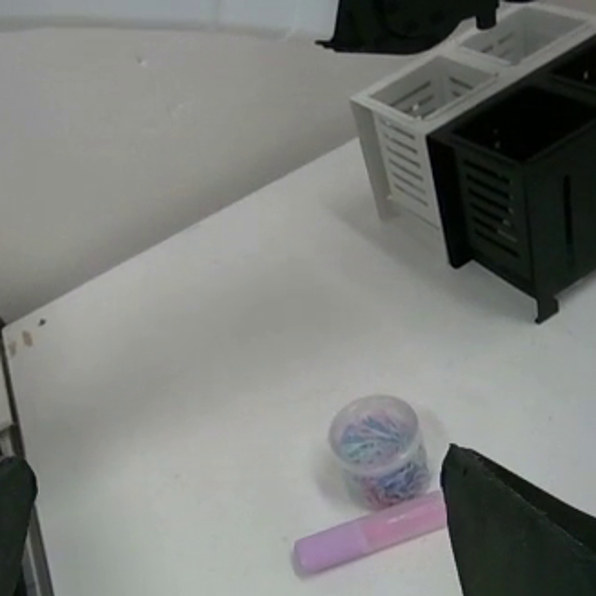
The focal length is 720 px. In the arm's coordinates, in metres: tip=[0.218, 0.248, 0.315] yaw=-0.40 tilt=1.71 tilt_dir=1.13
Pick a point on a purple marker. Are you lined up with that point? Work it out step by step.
Purple marker: at (380, 529)
Where the gripper would land, going straight down: below the image
Error right in the image ≈ -0.001 m
Error up in the image ≈ 0.172 m
Image right, in the arm's axes = (cos(yaw), sin(yaw)) = (cos(-0.40), sin(-0.40)) = (0.921, -0.389)
Image up, in the arm's axes = (-sin(yaw), cos(yaw)) = (0.389, 0.921)
Move = error right × image right + error up × image up = -0.001 × (0.921, -0.389) + 0.172 × (0.389, 0.921) = (0.066, 0.159) m
Goal = tip + move = (0.218, 0.248) + (0.066, 0.159) = (0.284, 0.407) m
Distance to move = √(0.066² + 0.159²) = 0.172 m
Lined up (within 0.02 m)? 0.172 ≥ 0.02, so no
